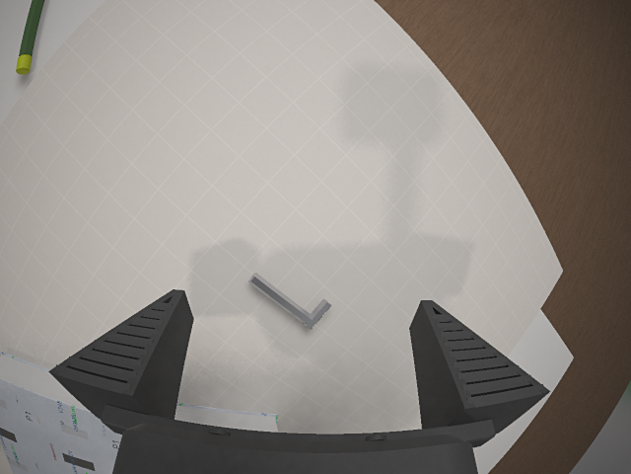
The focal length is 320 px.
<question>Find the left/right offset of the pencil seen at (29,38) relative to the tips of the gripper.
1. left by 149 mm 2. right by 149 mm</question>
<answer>1</answer>
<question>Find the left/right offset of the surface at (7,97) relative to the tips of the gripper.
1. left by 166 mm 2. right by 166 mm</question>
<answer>1</answer>
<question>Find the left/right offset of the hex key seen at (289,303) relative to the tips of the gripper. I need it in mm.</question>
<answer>left by 8 mm</answer>
